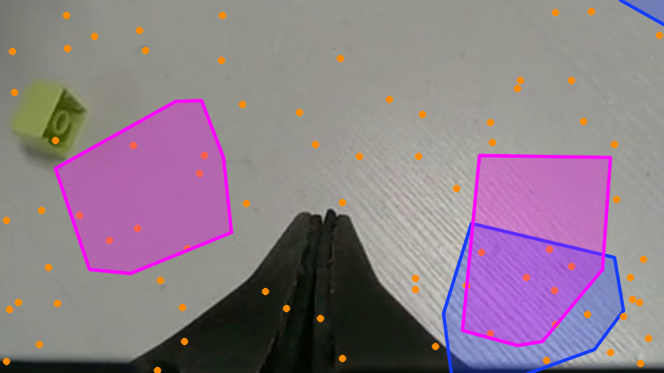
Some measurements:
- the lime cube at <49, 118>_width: 3 cm
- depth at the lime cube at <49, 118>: 41 cm
